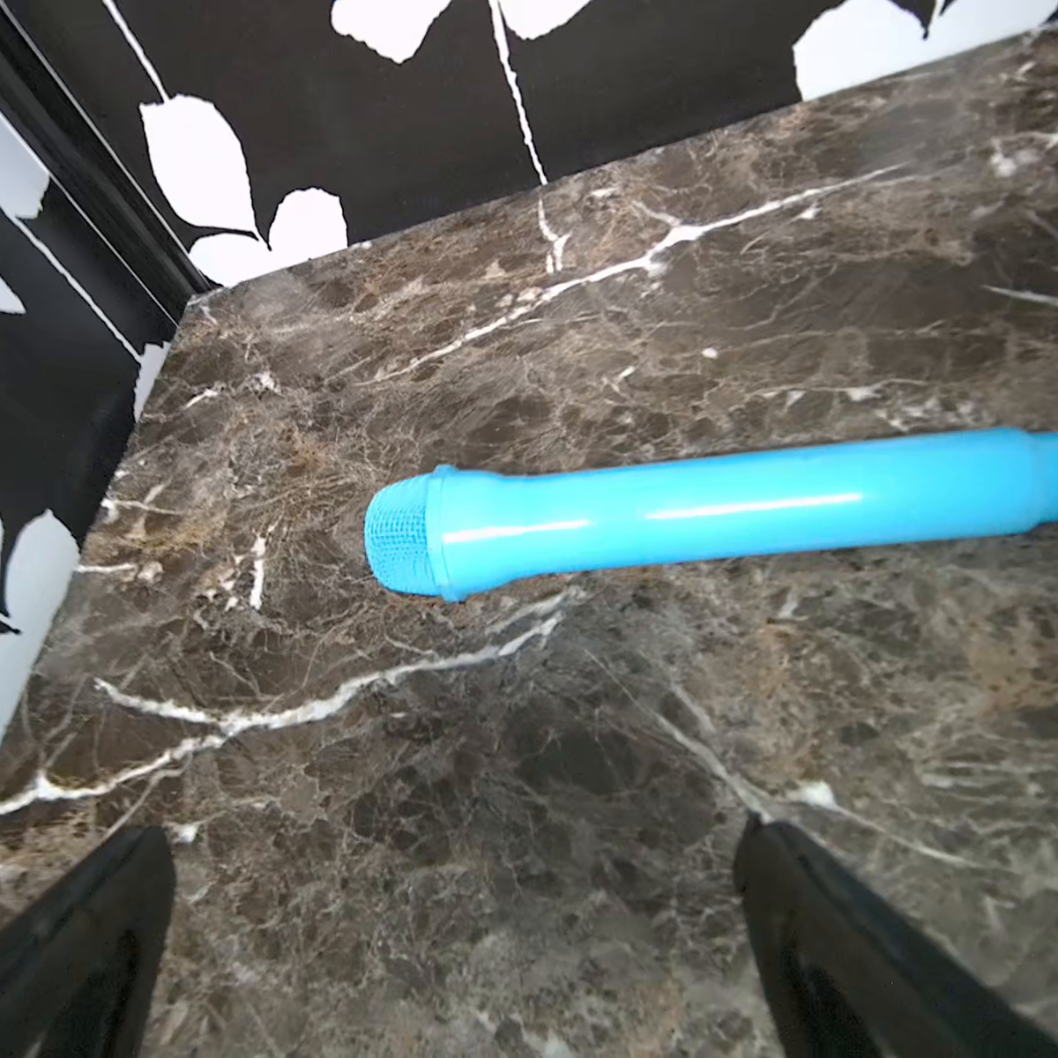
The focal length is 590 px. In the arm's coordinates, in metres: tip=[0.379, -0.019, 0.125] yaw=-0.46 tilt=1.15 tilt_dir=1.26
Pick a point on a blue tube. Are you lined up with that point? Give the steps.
Blue tube: at (747, 513)
Where the gripper would land if lowered straight down: (570, 917)
Gap right in the picture ≈ 0.075 m
Gap up in the picture ≈ 0.100 m
Picture right, in the arm's axes = (cos(yaw), sin(yaw)) = (cos(-0.46), sin(-0.46)) = (0.896, -0.444)
Picture up, in the arm's axes = (-sin(yaw), cos(yaw)) = (0.444, 0.896)
Move = gap right * picture right + gap up * picture up = 0.075 * (0.896, -0.444) + 0.100 * (0.444, 0.896) = (0.112, 0.056) m
Target = tip + move = (0.379, -0.019) + (0.112, 0.056) = (0.491, 0.037) m
Length of the move = sqrt(0.112^2 + 0.056^2) = 0.125 m
Lined up (within 0.02 m)? 0.125 >= 0.02, so no
